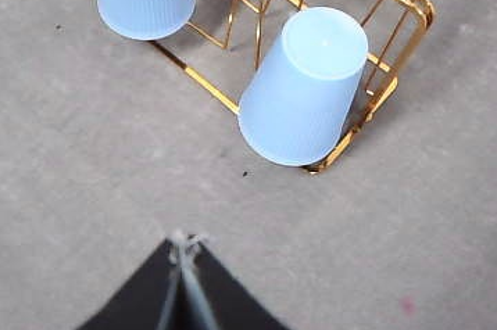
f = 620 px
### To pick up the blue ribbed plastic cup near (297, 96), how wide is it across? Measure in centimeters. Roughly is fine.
7 cm

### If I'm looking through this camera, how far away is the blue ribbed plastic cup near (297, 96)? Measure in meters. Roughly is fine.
0.41 m

